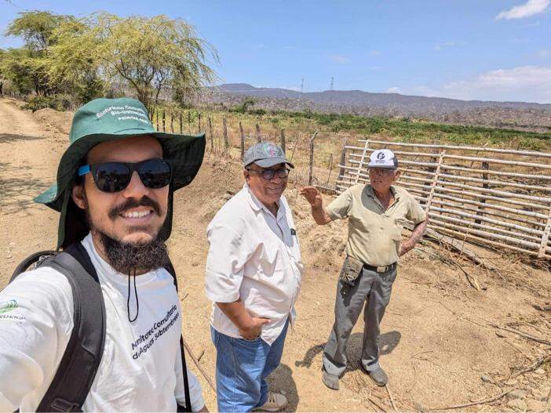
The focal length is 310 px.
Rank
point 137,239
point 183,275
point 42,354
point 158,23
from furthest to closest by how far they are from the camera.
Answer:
point 158,23
point 183,275
point 137,239
point 42,354

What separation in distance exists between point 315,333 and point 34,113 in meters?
29.1

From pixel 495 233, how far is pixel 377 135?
103ft

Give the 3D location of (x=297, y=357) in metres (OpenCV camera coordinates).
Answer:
(0.23, 1.63, 3.35)

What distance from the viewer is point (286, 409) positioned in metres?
2.70

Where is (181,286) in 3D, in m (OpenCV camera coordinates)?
(-1.33, 1.13, 4.41)

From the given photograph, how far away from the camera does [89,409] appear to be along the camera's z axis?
845mm

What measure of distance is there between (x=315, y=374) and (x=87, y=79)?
17184 millimetres

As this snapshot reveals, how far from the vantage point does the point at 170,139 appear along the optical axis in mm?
1190

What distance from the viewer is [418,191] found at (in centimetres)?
744

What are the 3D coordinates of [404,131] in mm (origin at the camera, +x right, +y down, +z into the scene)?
(15969, -9319, 38562)

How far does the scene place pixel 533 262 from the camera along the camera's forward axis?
5629mm

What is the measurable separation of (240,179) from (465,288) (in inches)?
218

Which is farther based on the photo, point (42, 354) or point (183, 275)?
point (183, 275)

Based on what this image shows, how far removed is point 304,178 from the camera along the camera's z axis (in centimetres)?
1055

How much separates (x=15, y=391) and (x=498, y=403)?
3.71m

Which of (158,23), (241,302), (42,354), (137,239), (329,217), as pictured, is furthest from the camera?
(158,23)

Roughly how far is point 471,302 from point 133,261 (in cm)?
507

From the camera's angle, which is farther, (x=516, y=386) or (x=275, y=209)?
(x=516, y=386)

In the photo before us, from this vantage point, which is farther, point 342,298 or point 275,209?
point 342,298

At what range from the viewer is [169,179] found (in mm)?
1097

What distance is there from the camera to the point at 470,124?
255 feet

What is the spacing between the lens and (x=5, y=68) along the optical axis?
3108 centimetres
